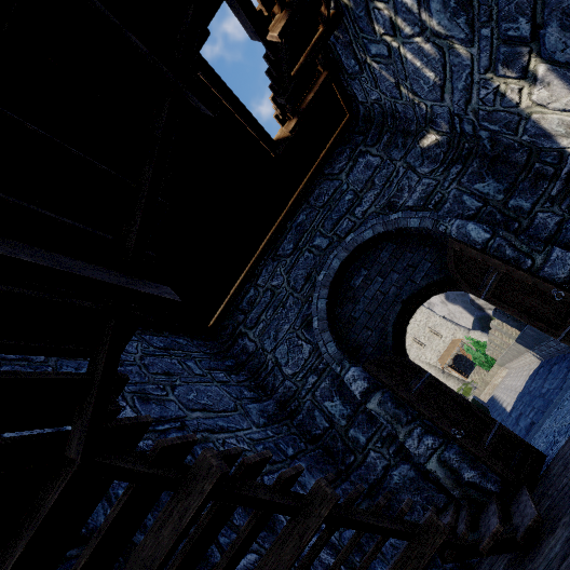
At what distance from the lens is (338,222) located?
713 cm

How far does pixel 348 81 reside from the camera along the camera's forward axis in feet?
21.3

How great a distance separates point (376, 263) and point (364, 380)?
2.32m

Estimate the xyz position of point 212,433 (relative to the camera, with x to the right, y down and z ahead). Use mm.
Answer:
(-1001, 2016, 4795)

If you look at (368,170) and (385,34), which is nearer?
(385,34)

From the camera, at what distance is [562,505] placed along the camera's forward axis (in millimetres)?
3659

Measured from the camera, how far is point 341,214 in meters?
7.14

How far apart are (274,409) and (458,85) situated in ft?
20.0

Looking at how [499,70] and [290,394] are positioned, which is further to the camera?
[290,394]

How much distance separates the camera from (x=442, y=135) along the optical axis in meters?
6.25

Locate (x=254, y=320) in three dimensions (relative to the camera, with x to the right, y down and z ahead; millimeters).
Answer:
(-682, 756, 7558)

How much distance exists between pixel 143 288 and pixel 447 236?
219 inches

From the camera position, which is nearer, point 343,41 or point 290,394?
point 343,41

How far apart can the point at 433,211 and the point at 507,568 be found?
196 inches

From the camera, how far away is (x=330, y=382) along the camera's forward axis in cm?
647

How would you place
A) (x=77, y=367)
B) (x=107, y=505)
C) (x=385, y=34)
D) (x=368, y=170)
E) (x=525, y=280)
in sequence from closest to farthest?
1. (x=107, y=505)
2. (x=77, y=367)
3. (x=385, y=34)
4. (x=525, y=280)
5. (x=368, y=170)

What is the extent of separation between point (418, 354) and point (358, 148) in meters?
62.3

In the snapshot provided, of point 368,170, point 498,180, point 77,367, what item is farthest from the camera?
point 368,170

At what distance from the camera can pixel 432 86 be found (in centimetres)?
529

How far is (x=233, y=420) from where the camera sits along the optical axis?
5.44 m

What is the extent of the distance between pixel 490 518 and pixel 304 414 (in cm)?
309

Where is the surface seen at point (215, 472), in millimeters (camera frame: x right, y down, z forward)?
(-422, 1121, 2126)

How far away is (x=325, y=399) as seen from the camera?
6.44 m
